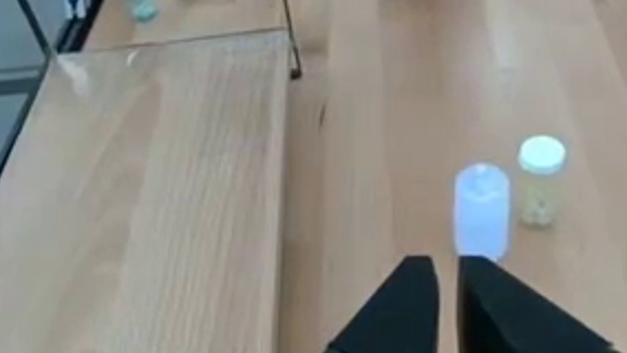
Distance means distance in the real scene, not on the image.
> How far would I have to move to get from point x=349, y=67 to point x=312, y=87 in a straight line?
roughly 3.9 centimetres
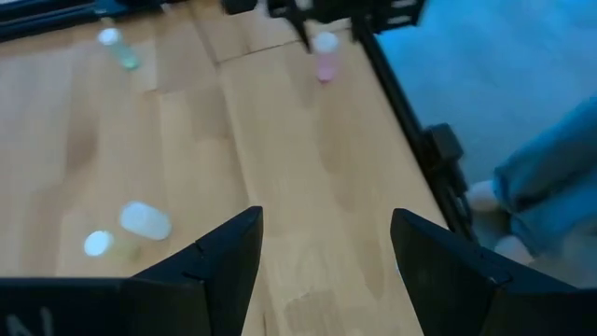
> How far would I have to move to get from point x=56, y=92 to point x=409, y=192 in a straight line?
roughly 56.0 centimetres
